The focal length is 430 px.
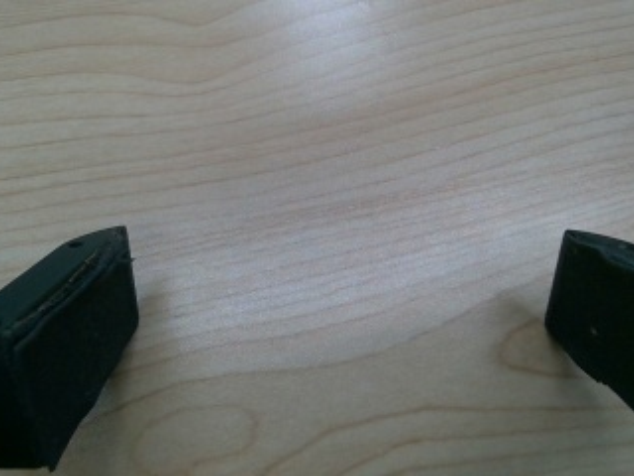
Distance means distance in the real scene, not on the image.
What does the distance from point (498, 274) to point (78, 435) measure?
99 mm

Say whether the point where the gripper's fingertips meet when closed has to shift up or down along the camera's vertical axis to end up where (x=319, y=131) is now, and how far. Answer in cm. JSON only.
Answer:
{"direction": "up", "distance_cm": 3.1}

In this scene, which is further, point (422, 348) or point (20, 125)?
point (20, 125)

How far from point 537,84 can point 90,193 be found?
130mm

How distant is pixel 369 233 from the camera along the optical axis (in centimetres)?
10.7

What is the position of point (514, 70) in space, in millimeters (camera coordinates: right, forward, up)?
(59, 132, 50)

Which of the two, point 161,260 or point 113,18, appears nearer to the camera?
point 161,260

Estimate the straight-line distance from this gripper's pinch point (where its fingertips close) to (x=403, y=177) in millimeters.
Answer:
25

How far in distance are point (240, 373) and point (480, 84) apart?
4.14 inches

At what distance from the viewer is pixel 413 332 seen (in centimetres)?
9.8

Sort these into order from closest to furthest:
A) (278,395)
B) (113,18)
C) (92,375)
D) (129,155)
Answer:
(92,375) → (278,395) → (129,155) → (113,18)

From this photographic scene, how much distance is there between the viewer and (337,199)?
111 mm

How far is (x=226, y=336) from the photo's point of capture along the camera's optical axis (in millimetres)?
96

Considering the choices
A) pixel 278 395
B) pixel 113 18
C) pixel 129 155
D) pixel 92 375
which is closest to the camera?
pixel 92 375

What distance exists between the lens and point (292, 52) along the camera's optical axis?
0.132 metres

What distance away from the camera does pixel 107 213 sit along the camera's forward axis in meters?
0.107

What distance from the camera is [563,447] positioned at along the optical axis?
8.9cm

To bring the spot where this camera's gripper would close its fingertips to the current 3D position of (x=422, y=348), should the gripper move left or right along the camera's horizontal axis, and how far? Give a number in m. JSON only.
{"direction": "right", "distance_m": 0.019}

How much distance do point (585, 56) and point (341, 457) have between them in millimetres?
135

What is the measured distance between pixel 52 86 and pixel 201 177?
0.057 m

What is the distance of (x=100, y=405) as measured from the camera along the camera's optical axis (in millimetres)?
88

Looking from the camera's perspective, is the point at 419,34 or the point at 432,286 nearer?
the point at 432,286

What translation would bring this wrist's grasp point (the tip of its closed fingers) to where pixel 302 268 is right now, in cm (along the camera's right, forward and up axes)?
(-0.8, -0.9, -0.5)

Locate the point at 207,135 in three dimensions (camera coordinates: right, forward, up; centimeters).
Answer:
(-3.1, 11.8, 2.8)

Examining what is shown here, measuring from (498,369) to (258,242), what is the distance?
0.201 feet

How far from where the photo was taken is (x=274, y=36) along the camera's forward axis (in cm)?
13.4

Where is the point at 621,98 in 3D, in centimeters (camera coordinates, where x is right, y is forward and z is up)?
(8.8, 12.8, 4.1)
